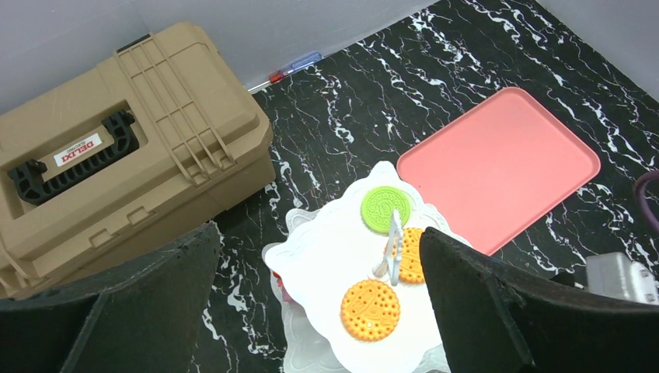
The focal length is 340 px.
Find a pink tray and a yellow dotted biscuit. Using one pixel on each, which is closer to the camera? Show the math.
Pink tray: pixel (504, 163), depth ~ 59.3 cm
Yellow dotted biscuit: pixel (369, 305), depth ~ 27.3 cm
Depths: 27.3 < 59.3
Answer: yellow dotted biscuit
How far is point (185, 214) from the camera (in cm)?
49.9
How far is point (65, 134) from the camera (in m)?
0.414
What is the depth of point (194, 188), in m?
0.419
